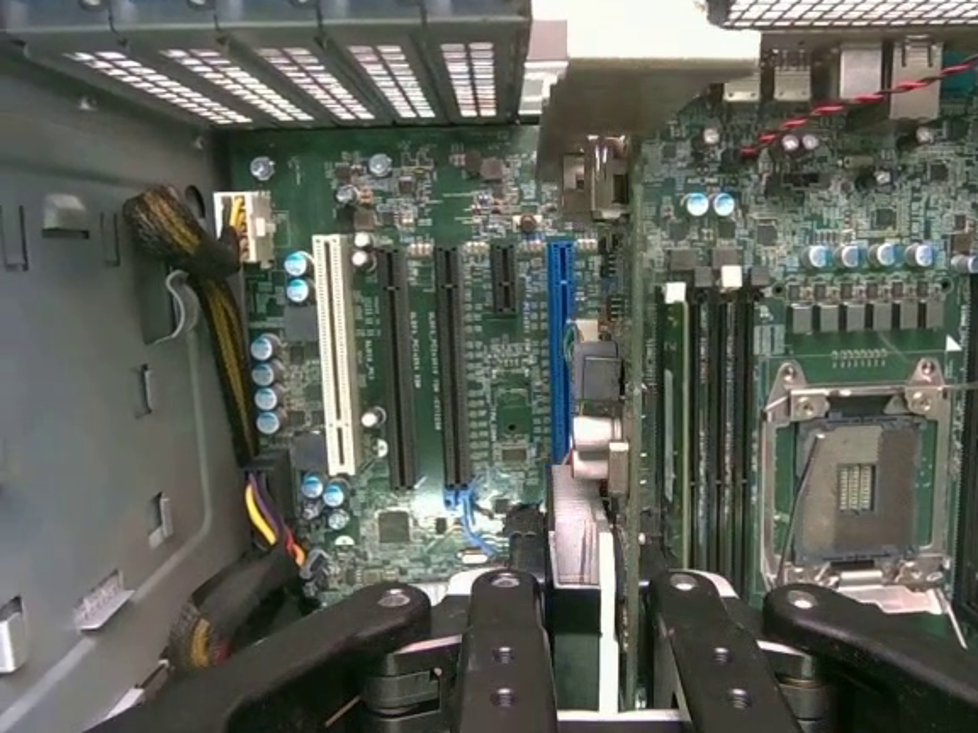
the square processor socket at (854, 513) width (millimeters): 44
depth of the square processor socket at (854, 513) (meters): 0.26
